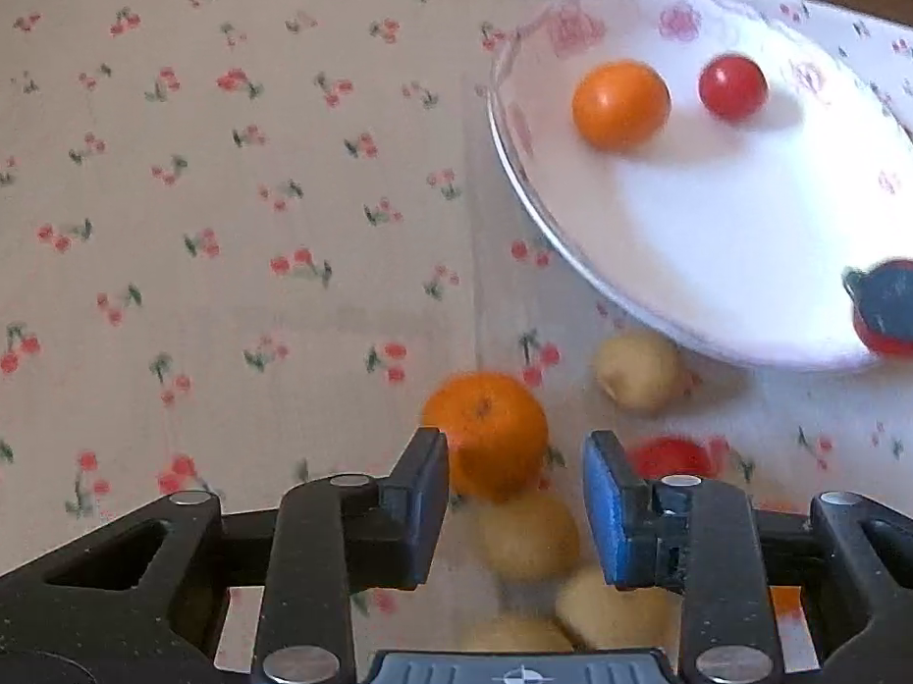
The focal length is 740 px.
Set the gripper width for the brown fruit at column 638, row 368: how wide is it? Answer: Close to 2.6 centimetres.
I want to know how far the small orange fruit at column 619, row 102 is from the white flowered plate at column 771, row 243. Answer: Around 8.0 centimetres.
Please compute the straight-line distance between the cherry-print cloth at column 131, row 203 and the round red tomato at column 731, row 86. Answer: They're about 23.3 centimetres apart.
